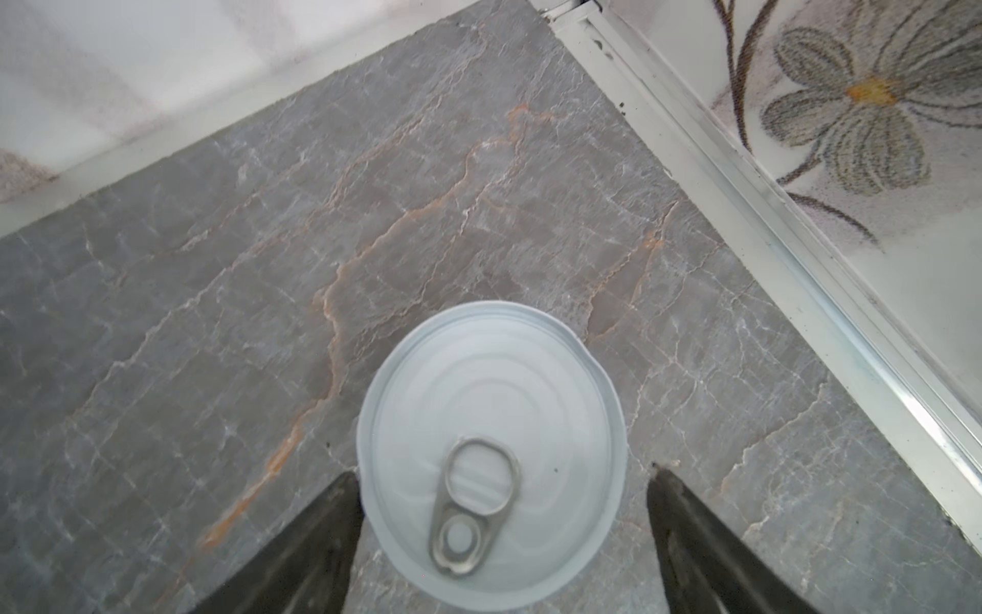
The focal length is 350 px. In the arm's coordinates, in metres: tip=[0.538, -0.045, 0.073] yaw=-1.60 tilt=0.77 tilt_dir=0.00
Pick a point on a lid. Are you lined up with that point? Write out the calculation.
Lid: at (492, 374)
Where the gripper would land, going straight down: (500, 492)
Gap right in the picture ~ -0.002 m
Gap up in the picture ~ 0.029 m
Picture right, in the arm's axes = (cos(yaw), sin(yaw)) = (cos(-1.60), sin(-1.60)) = (-0.029, -1.000)
Picture up, in the arm's axes = (-sin(yaw), cos(yaw)) = (1.000, -0.029)
Move = gap right * picture right + gap up * picture up = -0.002 * (-0.029, -1.000) + 0.029 * (1.000, -0.029) = (0.029, 0.001) m
Target = tip + move = (0.538, -0.045) + (0.029, 0.001) = (0.567, -0.044) m
Length of the move = sqrt(0.029**2 + 0.001**2) = 0.029 m
Lined up (within 0.02 m)? 0.029 >= 0.02, so no
